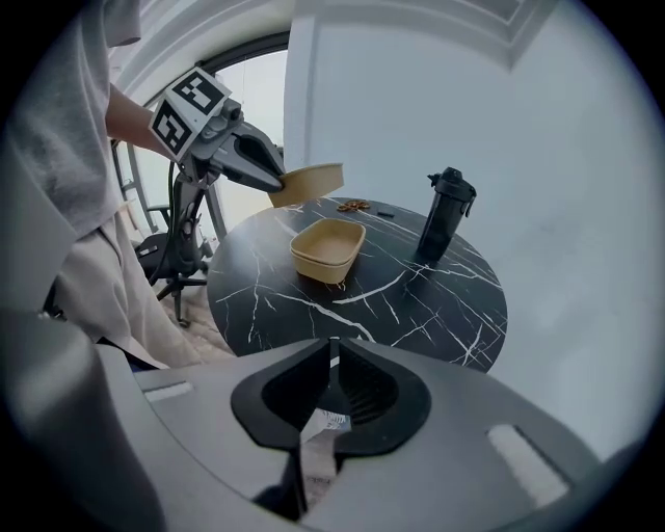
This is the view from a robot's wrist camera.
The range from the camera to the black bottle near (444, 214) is 30.1 centimeters.
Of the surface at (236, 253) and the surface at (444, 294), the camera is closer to the surface at (444, 294).
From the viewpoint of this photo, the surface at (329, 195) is 77.5 centimeters away.
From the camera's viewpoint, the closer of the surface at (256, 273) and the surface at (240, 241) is the surface at (256, 273).
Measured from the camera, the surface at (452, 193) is 26.3 centimeters away.
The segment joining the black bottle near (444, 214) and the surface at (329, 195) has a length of 59.6 centimeters.
